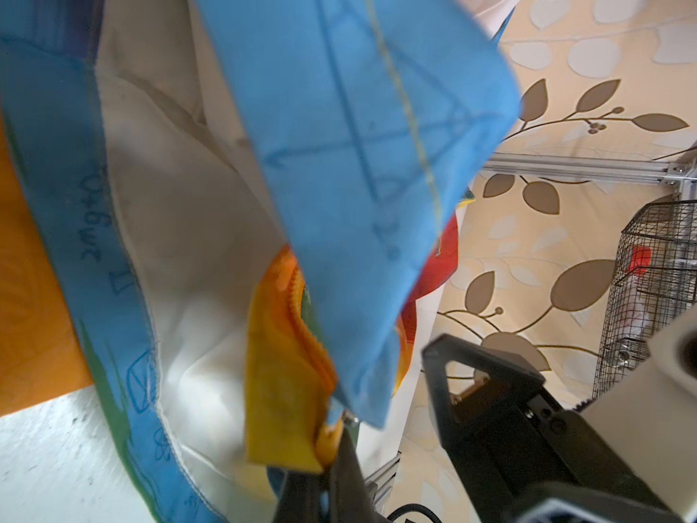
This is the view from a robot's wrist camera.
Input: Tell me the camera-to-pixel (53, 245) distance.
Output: ~9.2 centimetres
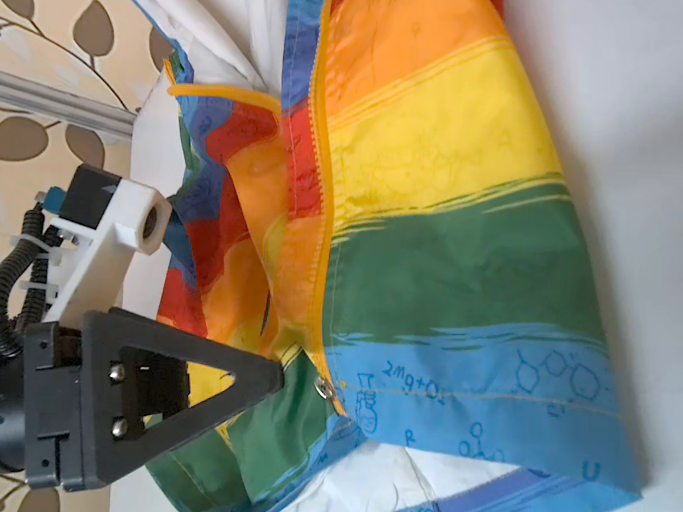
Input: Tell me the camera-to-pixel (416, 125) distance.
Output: ~22.4 centimetres
